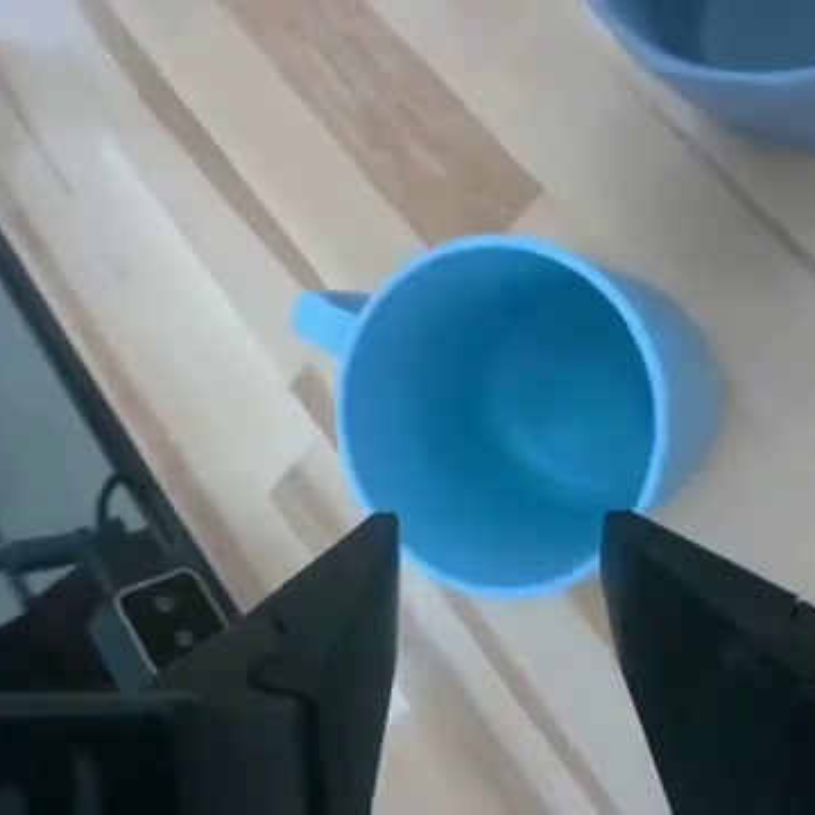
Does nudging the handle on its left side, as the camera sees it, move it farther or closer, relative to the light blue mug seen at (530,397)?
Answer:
closer
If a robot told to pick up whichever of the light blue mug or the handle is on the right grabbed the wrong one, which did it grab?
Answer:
the handle
